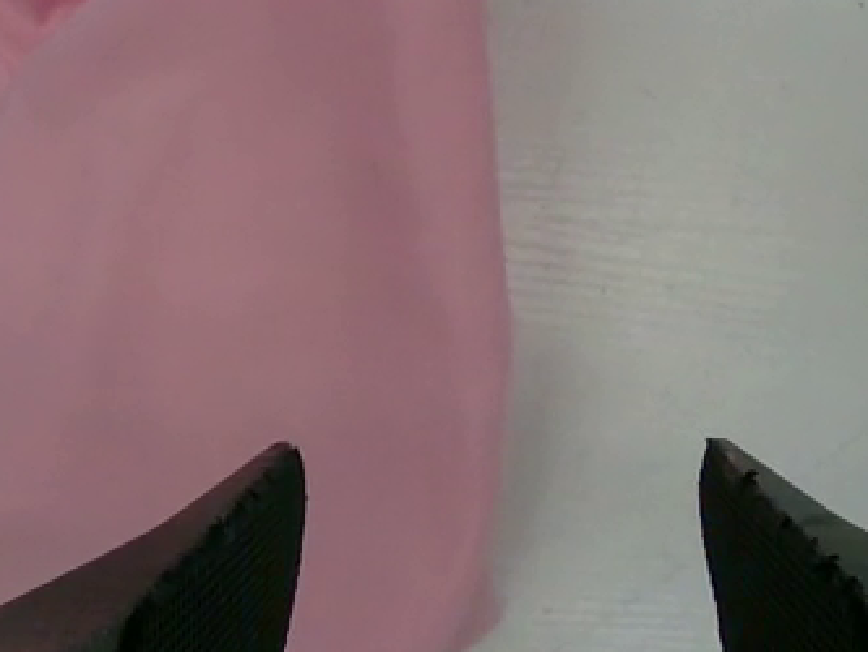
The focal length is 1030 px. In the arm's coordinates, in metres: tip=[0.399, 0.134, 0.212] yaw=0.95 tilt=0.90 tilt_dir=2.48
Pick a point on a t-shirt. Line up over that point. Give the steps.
T-shirt: pixel (183, 202)
Where the gripper would land: (483, 396)
Gap right in the picture ≈ -0.085 m
Gap up in the picture ≈ 0.055 m
Picture right, in the arm's axes = (cos(yaw), sin(yaw)) = (cos(0.95), sin(0.95)) = (0.582, 0.813)
Picture up, in the arm's axes = (-sin(yaw), cos(yaw)) = (-0.813, 0.582)
Move = gap right * picture right + gap up * picture up = -0.085 * (0.582, 0.813) + 0.055 * (-0.813, 0.582) = (-0.094, -0.037) m
New position = tip + move = (0.399, 0.134) + (-0.094, -0.037) = (0.305, 0.097) m
Distance to move = sqrt((-0.094)^2 + (-0.037)^2) = 0.101 m
Already lined up (within 0.02 m)? 0.101 >= 0.02, so no
